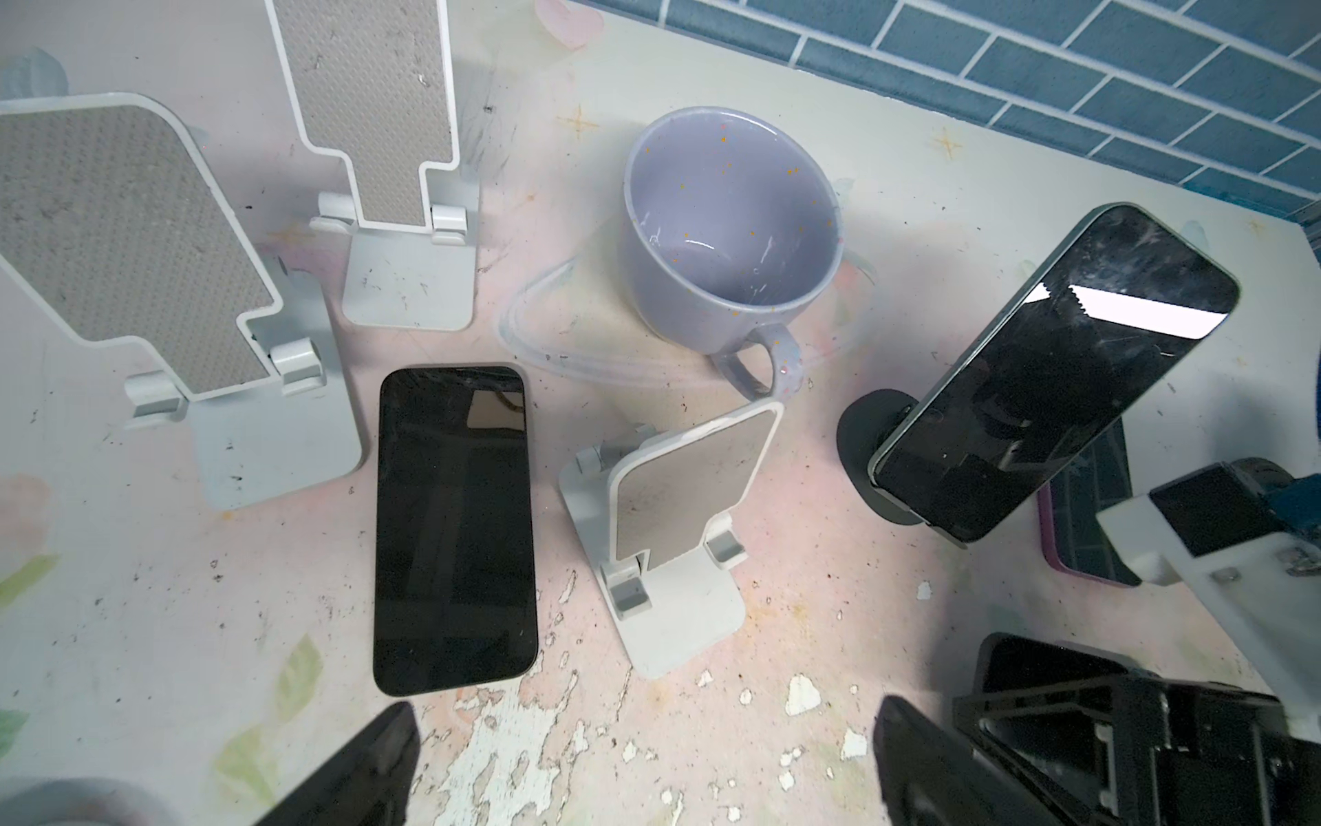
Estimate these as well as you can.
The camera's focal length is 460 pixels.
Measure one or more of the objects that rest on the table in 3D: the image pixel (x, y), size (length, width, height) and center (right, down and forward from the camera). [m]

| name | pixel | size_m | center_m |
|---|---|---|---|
| lavender mug | [732, 230] | [0.139, 0.116, 0.079] | [0.026, -0.073, 0.272] |

